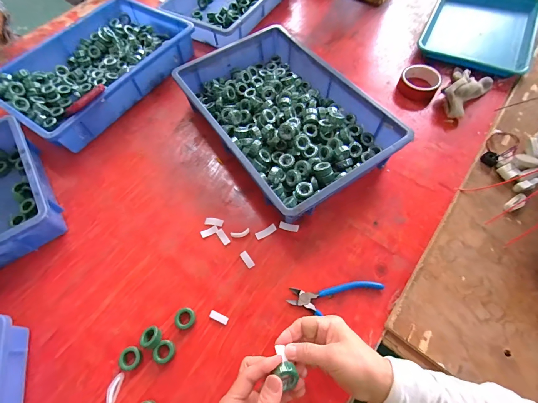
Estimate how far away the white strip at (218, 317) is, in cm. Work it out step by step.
Edges: (209, 313), (227, 322)
Real size ~ 3.2 cm
Apparent size = sqrt((227 - 209)**2 + (322 - 313)**2) = 20 px
Focal length ~ 270 px
Distance from the camera = focal length * real size / apparent size = 270 * 3.2 / 20 = 43.2 cm
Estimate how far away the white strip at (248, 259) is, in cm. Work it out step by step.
Edges: (241, 252), (252, 267)
Real size ~ 3.2 cm
Apparent size = sqrt((252 - 241)**2 + (267 - 252)**2) = 19 px
Distance from the camera = focal length * real size / apparent size = 270 * 3.2 / 19 = 45.5 cm
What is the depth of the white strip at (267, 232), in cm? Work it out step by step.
Edges: (256, 238), (275, 226)
Real size ~ 4.1 cm
Apparent size = sqrt((275 - 256)**2 + (238 - 226)**2) = 22 px
Distance from the camera = focal length * real size / apparent size = 270 * 4.1 / 22 = 50.3 cm
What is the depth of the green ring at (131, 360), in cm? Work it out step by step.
Edges: (130, 346), (130, 371)
Real size ~ 3.7 cm
Apparent size = 371 - 346 = 25 px
Distance from the camera = focal length * real size / apparent size = 270 * 3.7 / 25 = 40.0 cm
